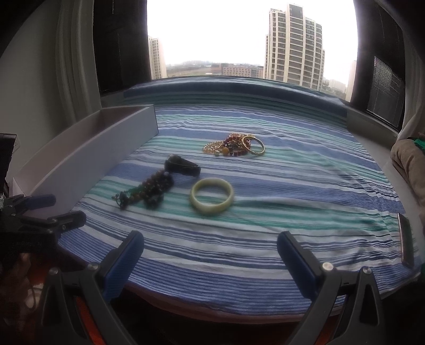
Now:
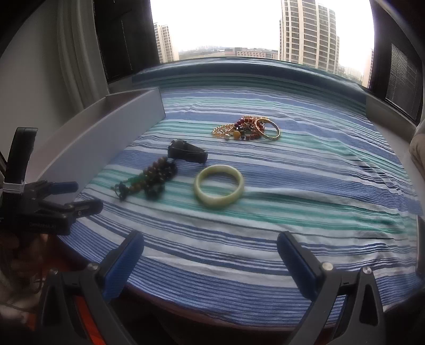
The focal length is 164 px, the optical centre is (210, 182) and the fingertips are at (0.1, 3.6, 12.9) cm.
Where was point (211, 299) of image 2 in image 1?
[212, 293]
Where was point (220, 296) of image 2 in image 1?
[220, 290]
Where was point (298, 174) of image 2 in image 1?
[282, 184]
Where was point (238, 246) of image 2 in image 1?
[232, 246]
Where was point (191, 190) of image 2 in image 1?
[187, 200]
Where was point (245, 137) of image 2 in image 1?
[233, 153]
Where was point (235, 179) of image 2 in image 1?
[226, 190]
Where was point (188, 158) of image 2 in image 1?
[183, 172]
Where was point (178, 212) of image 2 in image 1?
[177, 219]
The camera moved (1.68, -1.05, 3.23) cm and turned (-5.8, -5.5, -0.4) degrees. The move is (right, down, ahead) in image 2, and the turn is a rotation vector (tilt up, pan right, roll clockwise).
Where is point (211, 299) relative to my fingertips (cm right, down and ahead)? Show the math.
Same point in image 1: (212, 293)
Lens distortion: too large to triangulate
Estimated depth: about 14.3 cm
Right of the camera: about 0.2 cm
Down from the camera: about 12.6 cm
Offset = (right, down, depth) - fingertips = (0.2, 12.6, 14.3) - (0.1, 3.6, 12.9) = (0.1, 9.0, 1.4) cm
Would the fingertips close on that exact spot? no
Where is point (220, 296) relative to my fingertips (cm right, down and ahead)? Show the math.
Same point in image 1: (220, 290)
Lens distortion: too large to triangulate
Estimated depth: about 14.5 cm
Right of the camera: about 1.1 cm
Down from the camera: about 12.4 cm
Offset = (right, down, depth) - fingertips = (1.1, 12.4, 14.5) - (0.1, 3.6, 12.9) = (1.0, 8.8, 1.6) cm
Would the fingertips close on that exact spot? no
